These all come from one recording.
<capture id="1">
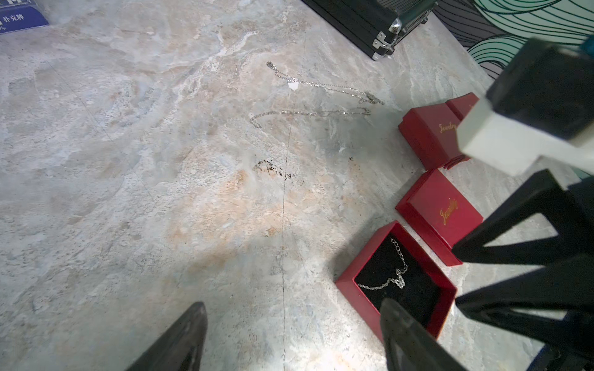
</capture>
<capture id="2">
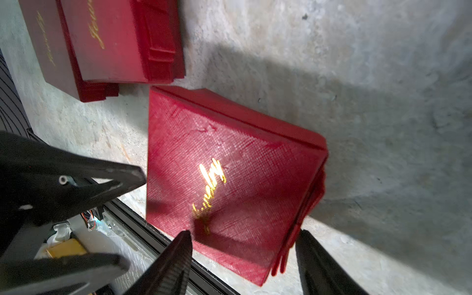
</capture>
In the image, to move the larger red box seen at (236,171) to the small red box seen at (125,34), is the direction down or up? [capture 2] up
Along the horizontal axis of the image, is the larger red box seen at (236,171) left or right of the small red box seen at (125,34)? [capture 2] right
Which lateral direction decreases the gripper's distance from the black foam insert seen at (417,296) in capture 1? right
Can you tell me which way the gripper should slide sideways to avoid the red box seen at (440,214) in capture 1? left
